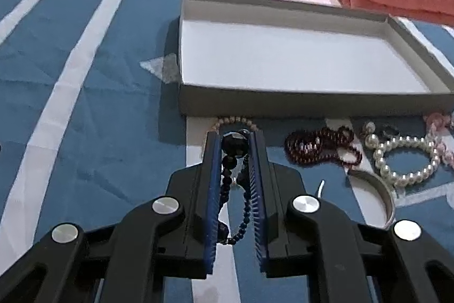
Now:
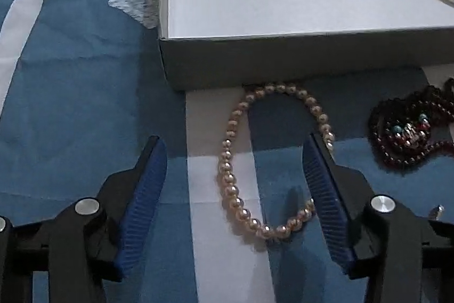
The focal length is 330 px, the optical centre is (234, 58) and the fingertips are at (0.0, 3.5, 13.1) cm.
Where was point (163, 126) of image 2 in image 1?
[173, 131]
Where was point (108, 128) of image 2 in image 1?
[142, 128]
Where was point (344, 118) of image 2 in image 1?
[272, 137]
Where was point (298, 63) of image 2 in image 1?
[254, 106]
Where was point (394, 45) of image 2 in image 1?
[317, 100]
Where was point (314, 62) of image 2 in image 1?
[263, 106]
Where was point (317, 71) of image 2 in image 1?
[262, 113]
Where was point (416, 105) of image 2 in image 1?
[315, 135]
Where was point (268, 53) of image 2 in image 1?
[240, 99]
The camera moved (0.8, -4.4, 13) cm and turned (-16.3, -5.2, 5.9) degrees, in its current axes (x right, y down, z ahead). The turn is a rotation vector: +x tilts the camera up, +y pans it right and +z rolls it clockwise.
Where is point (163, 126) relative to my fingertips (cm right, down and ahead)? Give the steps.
Match in image 1: (173, 131)
Lens distortion: small
Without the rotation = (173, 131) rotated by (16.3, 5.2, -5.9) degrees = (208, 40)
Disparity in y = 40 - 126 = -86 px
Pixels from centre = 40 - 58 = -18 px
Depth = (focal length · move down - pixels from centre · move ahead) / disparity = (330 · (-4.4) - (-18) · 13) / (-86) = (-1452 - (-234)) / (-86) = -1218 / (-86) = 14.2 cm
Right of the camera = (x - centre x) · depth / focal length = (163 - 234) · 14.2 / 330 = -3.1 cm
Down from the camera = (y - centre y) · depth / focal length = (126 - 58) · 14.2 / 330 = 2.9 cm
Offset = (right, down, depth) - fingertips = (-3.1, 2.9, 14.2) - (0.0, 3.5, 13.1) = (-3.1, -0.6, 1.1) cm
Between the fingers? maybe
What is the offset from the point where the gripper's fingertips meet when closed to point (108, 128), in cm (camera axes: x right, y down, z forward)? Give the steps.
Match in image 1: (142, 128)
Lens distortion: significant, but it mostly cancels in the depth
Without the rotation = (142, 128) rotated by (16.3, 5.2, -5.9) degrees = (178, 40)
Disparity in y = 40 - 128 = -88 px
Pixels from centre = 40 - 58 = -18 px
Depth = (focal length · move down - pixels from centre · move ahead) / disparity = (330 · (-4.4) - (-18) · 13) / (-88) = (-1452 - (-234)) / (-88) = -1218 / (-88) = 13.8 cm
Right of the camera ≈ -5.7 cm
Down from the camera ≈ 3.2 cm
Offset = (right, down, depth) - fingertips = (-5.7, 3.2, 13.8) - (0.0, 3.5, 13.1) = (-5.7, -0.3, 0.7) cm
Between the fingers? no
